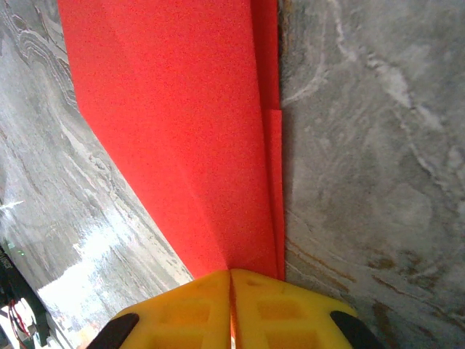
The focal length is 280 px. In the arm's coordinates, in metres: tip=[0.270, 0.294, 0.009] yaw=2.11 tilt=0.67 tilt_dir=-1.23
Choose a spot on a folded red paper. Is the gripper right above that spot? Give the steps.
Folded red paper: pixel (182, 131)
Spot straight below the gripper: (236, 282)
Gap right in the image ~ -0.015 m
Gap up in the image ~ 0.050 m
Image right, in the arm's axes = (cos(yaw), sin(yaw)) = (cos(2.11), sin(2.11)) = (-0.513, 0.858)
Image up, in the arm's axes = (-sin(yaw), cos(yaw)) = (-0.858, -0.513)
Move = gap right * image right + gap up * image up = -0.015 * (-0.513, 0.858) + 0.050 * (-0.858, -0.513) = (-0.035, -0.039) m
Goal = tip + move = (0.270, 0.294) + (-0.035, -0.039) = (0.235, 0.255) m
Distance to move = sqrt((-0.035)**2 + (-0.039)**2) = 0.052 m
Lined up (within 0.02 m)? 0.052 >= 0.02, so no
